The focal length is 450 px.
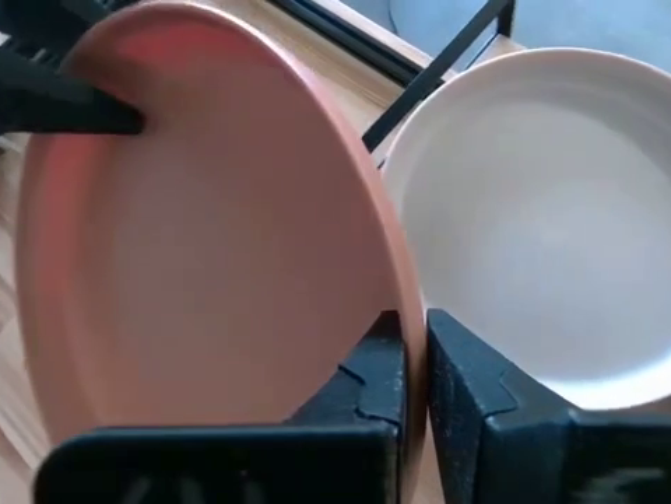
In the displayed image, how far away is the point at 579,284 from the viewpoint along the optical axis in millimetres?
233

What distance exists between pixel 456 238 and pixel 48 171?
19.6 cm

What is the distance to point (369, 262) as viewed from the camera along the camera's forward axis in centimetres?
11.3

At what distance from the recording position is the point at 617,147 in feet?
0.81

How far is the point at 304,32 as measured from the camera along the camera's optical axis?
499mm

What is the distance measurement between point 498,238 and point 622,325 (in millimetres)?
78

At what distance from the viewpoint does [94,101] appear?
14.8 cm

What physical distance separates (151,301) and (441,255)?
15.1 cm

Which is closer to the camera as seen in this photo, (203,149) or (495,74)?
(203,149)

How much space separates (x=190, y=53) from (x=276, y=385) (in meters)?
0.10

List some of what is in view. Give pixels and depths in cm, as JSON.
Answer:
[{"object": "off-white plate", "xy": [586, 210], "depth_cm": 24.3}]

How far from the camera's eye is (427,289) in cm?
25.0

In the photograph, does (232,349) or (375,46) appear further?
(375,46)

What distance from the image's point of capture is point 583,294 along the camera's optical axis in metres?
0.23

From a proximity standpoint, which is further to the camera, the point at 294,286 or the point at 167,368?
the point at 167,368

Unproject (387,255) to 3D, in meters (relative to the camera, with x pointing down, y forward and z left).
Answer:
(0.001, 0.088, -0.010)

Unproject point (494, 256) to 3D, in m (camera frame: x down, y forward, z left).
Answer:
(0.003, 0.247, -0.089)

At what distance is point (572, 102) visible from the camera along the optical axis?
251 millimetres
